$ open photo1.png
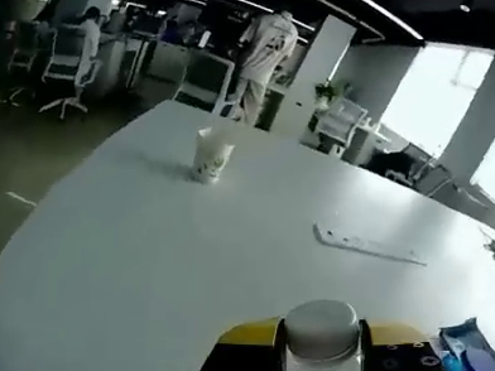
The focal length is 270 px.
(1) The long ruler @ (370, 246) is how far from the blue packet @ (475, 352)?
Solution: 11.7 in
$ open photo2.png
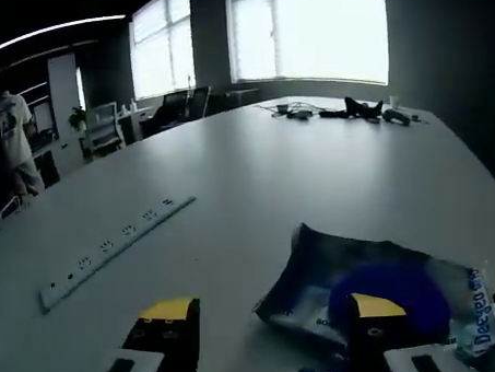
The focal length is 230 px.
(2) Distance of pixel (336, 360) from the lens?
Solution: 4.7 in
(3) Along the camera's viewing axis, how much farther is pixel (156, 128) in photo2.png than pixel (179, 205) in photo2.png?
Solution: 78.9 in
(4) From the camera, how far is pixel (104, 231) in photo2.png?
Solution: 12.1 in
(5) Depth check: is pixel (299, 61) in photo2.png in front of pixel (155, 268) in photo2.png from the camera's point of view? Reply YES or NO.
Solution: NO
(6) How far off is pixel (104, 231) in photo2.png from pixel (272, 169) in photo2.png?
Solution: 12.5 in
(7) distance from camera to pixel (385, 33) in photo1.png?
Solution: 173.8 in
